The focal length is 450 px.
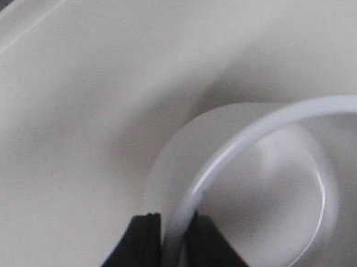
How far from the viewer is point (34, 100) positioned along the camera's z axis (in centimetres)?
20.5

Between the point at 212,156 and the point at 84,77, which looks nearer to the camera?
the point at 212,156

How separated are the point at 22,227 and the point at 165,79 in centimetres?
9.4

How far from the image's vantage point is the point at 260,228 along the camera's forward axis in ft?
0.643

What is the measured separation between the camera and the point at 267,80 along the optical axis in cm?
21.0

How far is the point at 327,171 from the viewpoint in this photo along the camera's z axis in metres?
0.189

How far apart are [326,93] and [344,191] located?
5.1cm

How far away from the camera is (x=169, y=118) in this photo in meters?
0.207

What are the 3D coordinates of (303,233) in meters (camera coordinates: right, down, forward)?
(0.054, 0.044, 0.196)

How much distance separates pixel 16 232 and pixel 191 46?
0.116 m

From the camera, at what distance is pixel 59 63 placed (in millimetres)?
206

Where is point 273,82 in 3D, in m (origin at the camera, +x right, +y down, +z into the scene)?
(0.044, -0.024, 0.210)

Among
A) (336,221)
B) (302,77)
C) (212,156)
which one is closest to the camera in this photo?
(212,156)

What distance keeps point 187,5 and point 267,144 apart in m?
0.075

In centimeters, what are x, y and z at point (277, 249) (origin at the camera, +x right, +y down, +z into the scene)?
(4.3, 5.1, 19.7)

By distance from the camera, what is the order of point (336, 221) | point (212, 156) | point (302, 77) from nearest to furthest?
point (212, 156) → point (336, 221) → point (302, 77)

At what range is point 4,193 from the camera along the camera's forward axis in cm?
20.2

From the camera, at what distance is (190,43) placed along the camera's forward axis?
0.209 metres

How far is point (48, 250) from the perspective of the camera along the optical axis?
0.201 metres

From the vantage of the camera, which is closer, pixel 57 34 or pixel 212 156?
pixel 212 156

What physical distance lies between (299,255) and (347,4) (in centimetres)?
11.8

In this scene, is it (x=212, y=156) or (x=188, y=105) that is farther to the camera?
(x=188, y=105)

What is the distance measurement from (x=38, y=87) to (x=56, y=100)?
0.010 m
